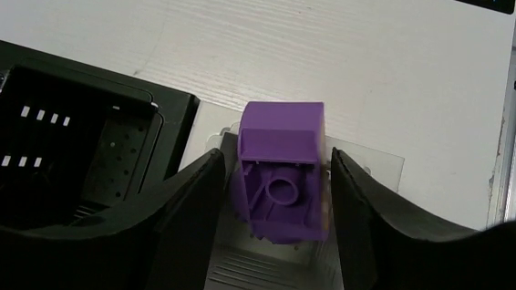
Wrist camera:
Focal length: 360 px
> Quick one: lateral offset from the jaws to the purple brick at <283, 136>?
Just about 0.3 cm to the right.
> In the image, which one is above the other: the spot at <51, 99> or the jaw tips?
The spot at <51, 99> appears above the jaw tips in the image.
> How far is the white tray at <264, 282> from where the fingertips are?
About 7.2 cm from the white tray at <264, 282>.
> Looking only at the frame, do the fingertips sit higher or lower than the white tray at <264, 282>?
In the frame, the fingertips appear higher than the white tray at <264, 282>.
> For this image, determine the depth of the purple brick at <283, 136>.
Estimated at 14.0 cm.
